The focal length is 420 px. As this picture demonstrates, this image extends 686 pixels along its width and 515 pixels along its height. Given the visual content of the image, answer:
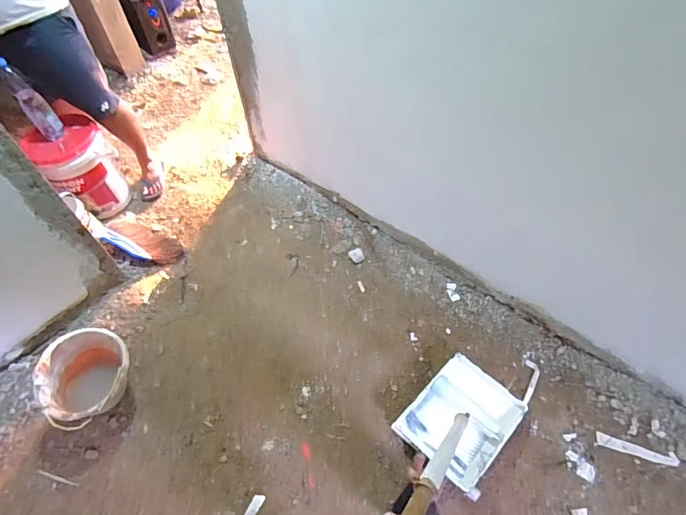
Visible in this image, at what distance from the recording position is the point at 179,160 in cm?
216.6

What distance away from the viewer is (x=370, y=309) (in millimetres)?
1631

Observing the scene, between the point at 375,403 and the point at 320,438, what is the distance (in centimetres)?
21.6

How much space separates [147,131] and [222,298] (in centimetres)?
122.3

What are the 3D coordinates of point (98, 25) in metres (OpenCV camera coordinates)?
(-1.310, -1.245, 2.239)

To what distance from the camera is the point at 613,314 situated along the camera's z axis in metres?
1.448

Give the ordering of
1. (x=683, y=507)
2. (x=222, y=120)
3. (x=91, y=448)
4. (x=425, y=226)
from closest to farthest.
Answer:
(x=683, y=507) < (x=91, y=448) < (x=425, y=226) < (x=222, y=120)

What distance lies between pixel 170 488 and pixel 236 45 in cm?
157.2

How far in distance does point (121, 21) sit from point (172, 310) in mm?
1736

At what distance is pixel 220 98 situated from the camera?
2.423m

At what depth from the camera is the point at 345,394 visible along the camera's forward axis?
144.0 centimetres

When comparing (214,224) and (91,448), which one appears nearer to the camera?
(91,448)

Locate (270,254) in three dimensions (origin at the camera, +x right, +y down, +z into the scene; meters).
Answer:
(-0.305, -0.012, 1.755)

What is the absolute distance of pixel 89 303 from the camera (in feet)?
5.383

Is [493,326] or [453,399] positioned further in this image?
[493,326]

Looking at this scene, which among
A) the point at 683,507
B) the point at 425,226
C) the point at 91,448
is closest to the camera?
the point at 683,507

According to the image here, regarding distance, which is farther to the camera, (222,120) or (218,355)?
(222,120)

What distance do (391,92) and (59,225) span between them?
123.8cm

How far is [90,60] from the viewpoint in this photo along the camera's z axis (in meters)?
1.608

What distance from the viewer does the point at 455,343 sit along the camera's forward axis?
61.92 inches

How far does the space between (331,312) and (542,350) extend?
0.792m

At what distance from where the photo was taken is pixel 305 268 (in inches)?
67.76

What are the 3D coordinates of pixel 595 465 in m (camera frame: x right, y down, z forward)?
(0.799, 0.660, 1.323)
